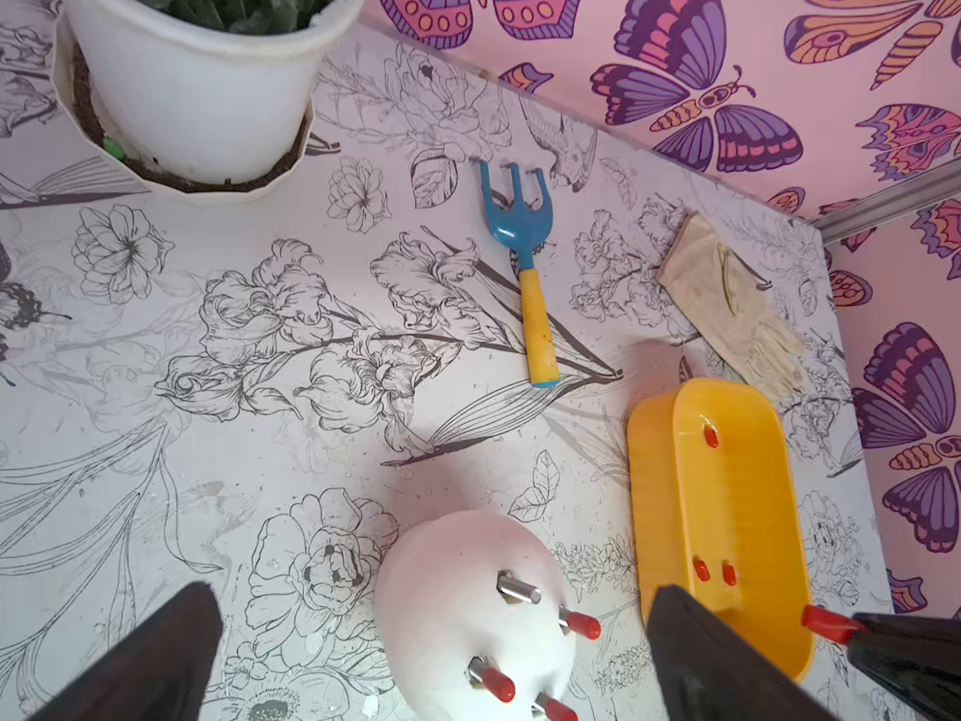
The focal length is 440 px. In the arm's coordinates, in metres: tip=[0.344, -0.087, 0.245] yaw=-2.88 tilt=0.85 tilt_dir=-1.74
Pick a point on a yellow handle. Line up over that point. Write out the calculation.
Yellow handle: at (538, 338)
Spot straight below the gripper: (289, 535)
Offset right in the image ≈ 0.198 m
Offset up in the image ≈ 0.149 m
Image right, in the arm's axes = (cos(yaw), sin(yaw)) = (cos(-2.88), sin(-2.88)) = (-0.966, -0.259)
Image up, in the arm's axes = (-sin(yaw), cos(yaw)) = (0.259, -0.966)
Move = offset right × image right + offset up × image up = 0.198 × (-0.966, -0.259) + 0.149 × (0.259, -0.966) = (-0.153, -0.195) m
New position = tip + move = (0.344, -0.087) + (-0.153, -0.195) = (0.191, -0.282) m
Length of the move = √((-0.153)² + (-0.195)²) = 0.248 m
Lined up already (within 0.02 m)? 0.248 ≥ 0.02, so no
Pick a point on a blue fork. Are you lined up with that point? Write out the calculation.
Blue fork: at (520, 225)
Spot straight below the gripper: (289, 535)
Offset right in the image ≈ 0.184 m
Offset up in the image ≈ 0.250 m
Image right, in the arm's axes = (cos(yaw), sin(yaw)) = (cos(-2.88), sin(-2.88)) = (-0.966, -0.259)
Image up, in the arm's axes = (-sin(yaw), cos(yaw)) = (0.259, -0.966)
Move = offset right × image right + offset up × image up = 0.184 × (-0.966, -0.259) + 0.250 × (0.259, -0.966) = (-0.113, -0.289) m
New position = tip + move = (0.344, -0.087) + (-0.113, -0.289) = (0.231, -0.376) m
Length of the move = √((-0.113)² + (-0.289)²) = 0.310 m
Lined up (within 0.02 m)? 0.310 ≥ 0.02, so no
